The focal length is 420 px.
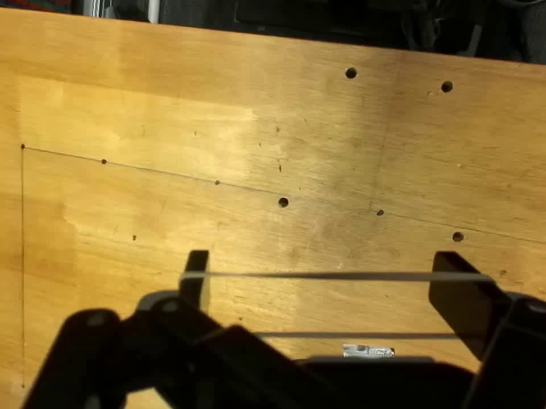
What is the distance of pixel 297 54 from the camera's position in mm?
377

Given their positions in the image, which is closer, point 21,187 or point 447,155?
point 447,155

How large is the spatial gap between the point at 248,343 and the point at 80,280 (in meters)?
0.444

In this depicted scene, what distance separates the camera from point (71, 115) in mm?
430

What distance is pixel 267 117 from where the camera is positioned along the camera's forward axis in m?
0.393

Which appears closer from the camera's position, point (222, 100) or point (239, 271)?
point (222, 100)

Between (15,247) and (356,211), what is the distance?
397mm

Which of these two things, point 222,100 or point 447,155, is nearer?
point 447,155

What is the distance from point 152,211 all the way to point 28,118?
17.2 centimetres

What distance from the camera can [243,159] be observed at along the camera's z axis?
1.333 feet

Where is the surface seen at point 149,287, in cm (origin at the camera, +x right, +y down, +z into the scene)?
(-13.8, 9.3, 45.8)

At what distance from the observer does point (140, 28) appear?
0.397 meters

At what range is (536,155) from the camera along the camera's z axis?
14.20 inches

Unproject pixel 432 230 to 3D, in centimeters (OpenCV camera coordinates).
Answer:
(14.4, 2.4, 39.0)

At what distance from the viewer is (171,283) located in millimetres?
452

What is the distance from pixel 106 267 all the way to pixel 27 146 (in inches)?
6.35

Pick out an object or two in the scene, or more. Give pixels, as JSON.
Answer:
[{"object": "thin greyish rubber band", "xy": [321, 276]}]

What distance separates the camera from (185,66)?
397mm
